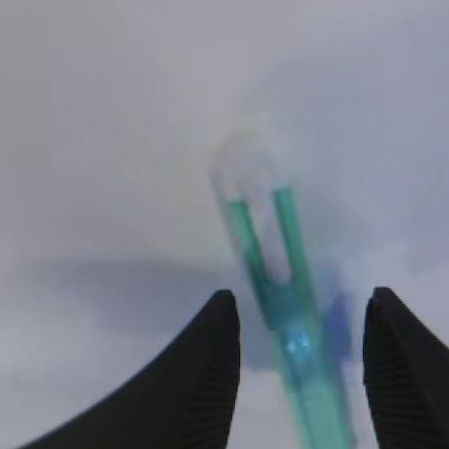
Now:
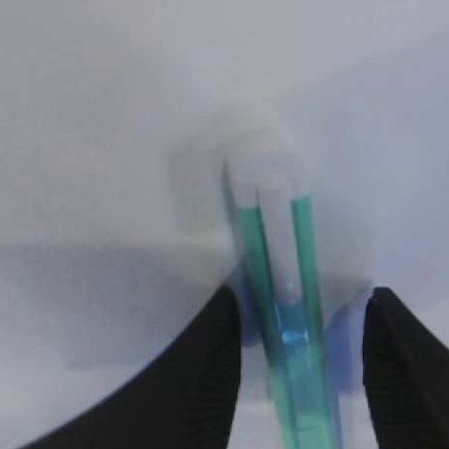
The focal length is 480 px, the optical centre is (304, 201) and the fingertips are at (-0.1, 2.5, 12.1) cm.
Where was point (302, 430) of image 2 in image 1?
[308, 398]
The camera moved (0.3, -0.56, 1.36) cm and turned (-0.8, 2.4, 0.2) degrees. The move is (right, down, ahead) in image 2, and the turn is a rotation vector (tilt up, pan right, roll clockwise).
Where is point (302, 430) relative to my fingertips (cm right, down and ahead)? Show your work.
Same point in image 1: (308, 398)
Lens distortion: small
Without the rotation = (308, 398) rotated by (0.8, -2.4, -0.2) degrees = (289, 390)
Parallax in y = 390 − 430 = -40 px
Pixels from centre = 390 − 201 = 189 px
Depth = (focal length × move down − pixels from centre × move ahead) / parallax = (480 × (-0.56) − 189 × 1.36) / (-40) = (-268.8 − 257.04) / (-40) = -525.84 / (-40) = 13.1 cm
Right of the camera = (x − centre x) × depth / focal length = (302 − 304) × 13.1 / 480 = -0.1 cm
Down from the camera = (y − centre y) × depth / focal length = (430 − 201) × 13.1 / 480 = 6.2 cm
From the fingertips = (right, down, depth) − fingertips = (-0.1, 6.2, 13.1) − (-0.1, 2.5, 12.1) = (0.0, 3.7, 1.0) cm
Would closing now pinch that exact spot? no
